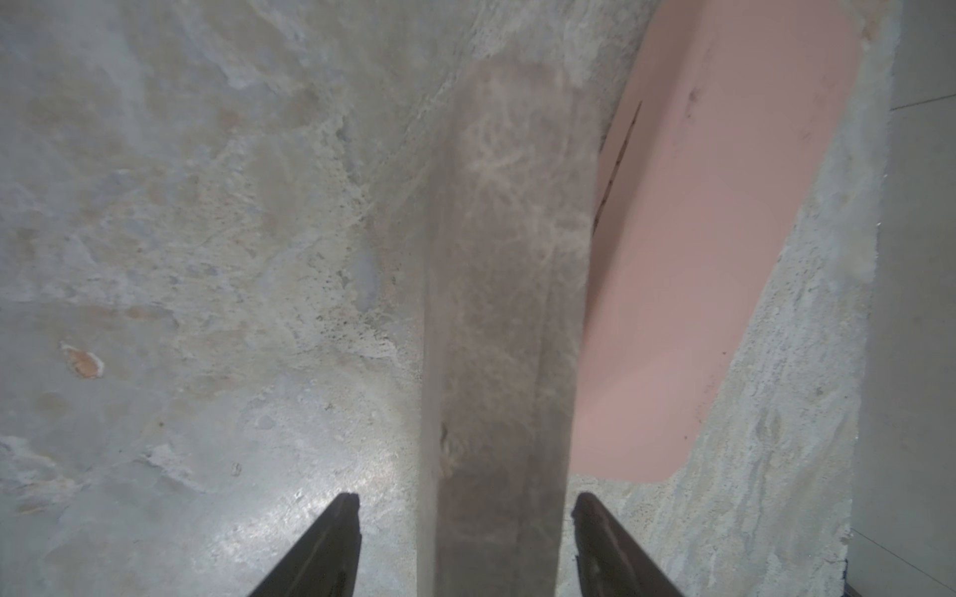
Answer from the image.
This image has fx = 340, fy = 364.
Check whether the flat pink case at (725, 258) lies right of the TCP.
Yes.
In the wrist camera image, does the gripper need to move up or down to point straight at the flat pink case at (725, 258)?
up
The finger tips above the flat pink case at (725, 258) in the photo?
No.
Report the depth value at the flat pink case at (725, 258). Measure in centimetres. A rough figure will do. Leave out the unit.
12
